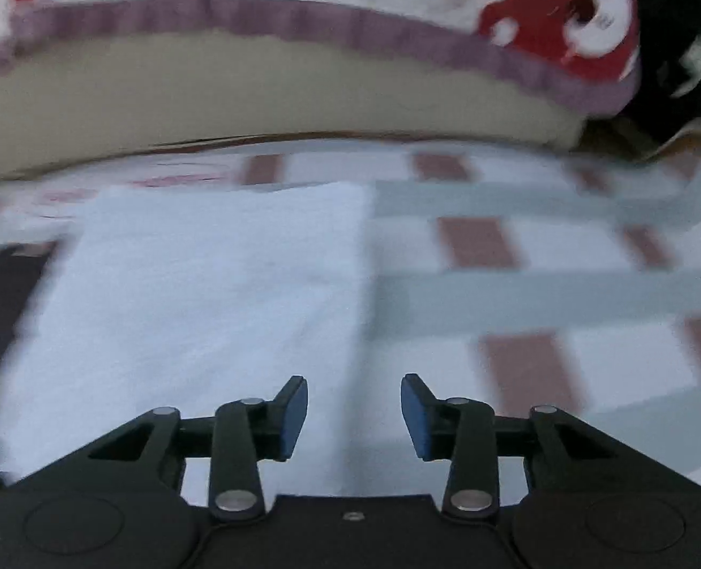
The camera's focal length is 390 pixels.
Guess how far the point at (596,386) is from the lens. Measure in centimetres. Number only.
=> 20
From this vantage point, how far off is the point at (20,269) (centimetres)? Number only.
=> 27
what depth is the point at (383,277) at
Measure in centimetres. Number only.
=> 26
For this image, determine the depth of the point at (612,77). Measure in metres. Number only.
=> 0.34
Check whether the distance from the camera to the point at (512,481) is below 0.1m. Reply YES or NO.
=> NO
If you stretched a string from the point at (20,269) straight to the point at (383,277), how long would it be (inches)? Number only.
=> 13
